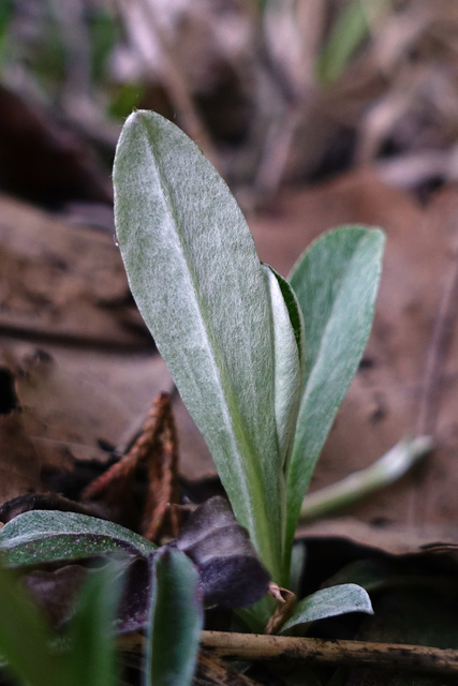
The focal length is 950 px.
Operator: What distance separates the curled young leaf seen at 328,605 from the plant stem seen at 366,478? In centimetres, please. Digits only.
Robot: 3.8
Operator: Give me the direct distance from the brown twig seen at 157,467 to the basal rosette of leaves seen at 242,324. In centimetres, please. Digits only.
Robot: 2.5
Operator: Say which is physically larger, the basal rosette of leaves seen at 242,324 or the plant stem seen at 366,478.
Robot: basal rosette of leaves
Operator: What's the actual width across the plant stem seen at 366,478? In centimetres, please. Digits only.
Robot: 0.3
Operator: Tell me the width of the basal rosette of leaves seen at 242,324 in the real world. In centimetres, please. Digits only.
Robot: 2.3
